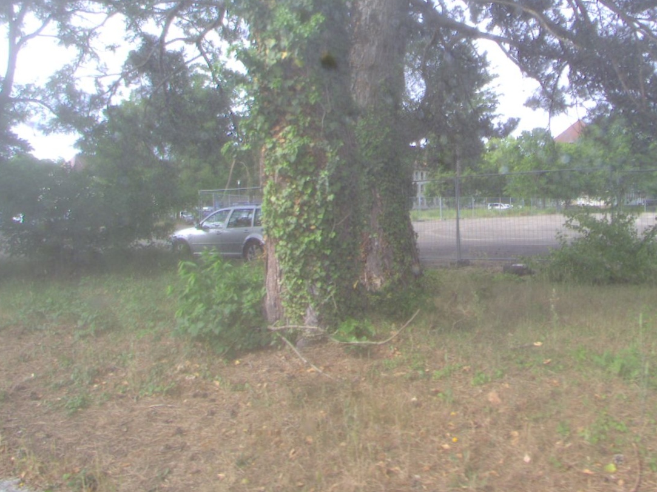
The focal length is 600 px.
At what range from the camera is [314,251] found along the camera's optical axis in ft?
15.4

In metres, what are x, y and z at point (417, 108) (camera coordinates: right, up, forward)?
(2.08, 3.09, 13.66)

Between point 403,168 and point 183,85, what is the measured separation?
5.66 metres

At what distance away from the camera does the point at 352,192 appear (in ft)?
15.9

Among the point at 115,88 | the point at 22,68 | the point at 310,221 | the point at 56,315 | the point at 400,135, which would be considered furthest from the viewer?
the point at 22,68

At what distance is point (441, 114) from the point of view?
1311cm

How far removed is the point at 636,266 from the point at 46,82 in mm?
12315

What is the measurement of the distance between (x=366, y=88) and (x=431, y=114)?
699 centimetres

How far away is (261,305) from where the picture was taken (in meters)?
5.04

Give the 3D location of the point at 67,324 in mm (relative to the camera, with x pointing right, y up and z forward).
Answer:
(-2687, -775, 6615)

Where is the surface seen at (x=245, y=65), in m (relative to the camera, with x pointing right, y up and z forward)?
(-0.60, 1.28, 4.42)

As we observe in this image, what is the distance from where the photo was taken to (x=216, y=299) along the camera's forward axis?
16.6 ft

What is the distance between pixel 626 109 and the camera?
12.5 metres

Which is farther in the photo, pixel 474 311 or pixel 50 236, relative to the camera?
pixel 50 236

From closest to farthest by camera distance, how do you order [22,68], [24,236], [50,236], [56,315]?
[56,315] < [24,236] < [50,236] < [22,68]

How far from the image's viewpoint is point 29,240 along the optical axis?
12018 millimetres

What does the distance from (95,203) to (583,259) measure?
364 inches

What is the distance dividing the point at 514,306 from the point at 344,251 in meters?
2.67

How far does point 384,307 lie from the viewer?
5577mm

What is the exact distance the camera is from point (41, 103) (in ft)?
45.3

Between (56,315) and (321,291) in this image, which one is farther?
(56,315)

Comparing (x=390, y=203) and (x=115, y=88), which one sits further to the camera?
(x=115, y=88)

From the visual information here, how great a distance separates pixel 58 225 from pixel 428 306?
898 centimetres
